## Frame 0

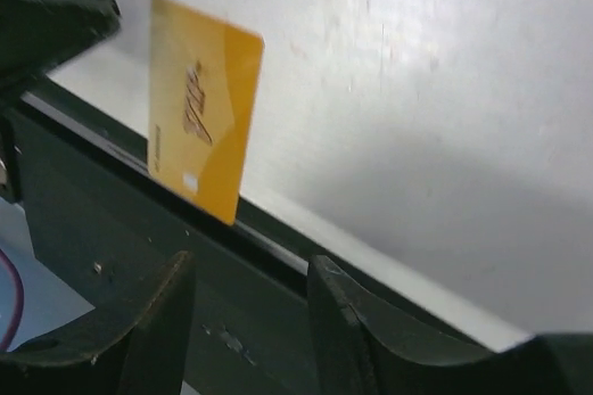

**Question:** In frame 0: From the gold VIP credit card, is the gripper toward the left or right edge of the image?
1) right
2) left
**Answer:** 1

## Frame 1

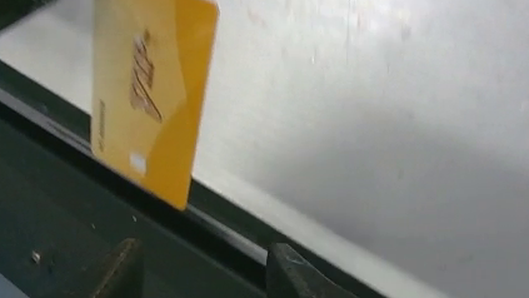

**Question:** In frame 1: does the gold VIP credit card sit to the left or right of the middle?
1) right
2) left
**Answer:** 2

